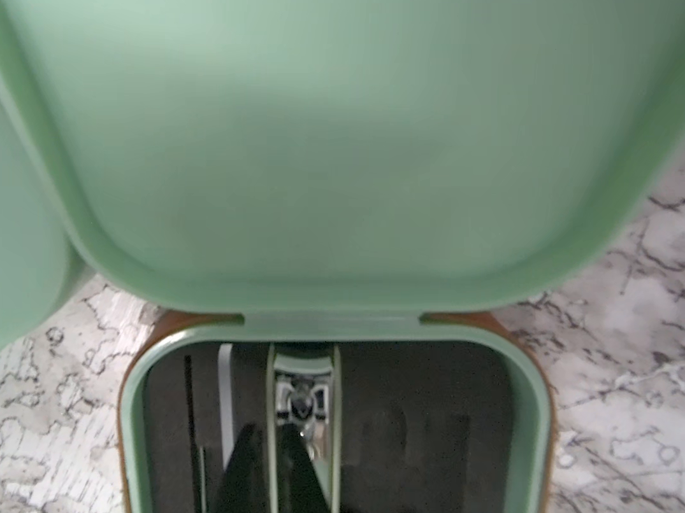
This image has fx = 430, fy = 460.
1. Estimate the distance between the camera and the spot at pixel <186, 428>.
11.6 centimeters
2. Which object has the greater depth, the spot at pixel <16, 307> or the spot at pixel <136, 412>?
the spot at pixel <136, 412>
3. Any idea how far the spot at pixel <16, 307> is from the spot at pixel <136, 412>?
4.0 centimeters
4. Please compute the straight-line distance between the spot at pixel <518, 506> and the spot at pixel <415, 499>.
2.6 centimeters
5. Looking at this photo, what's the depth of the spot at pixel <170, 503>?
12.2 centimeters
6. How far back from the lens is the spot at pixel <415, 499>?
13.2 centimeters
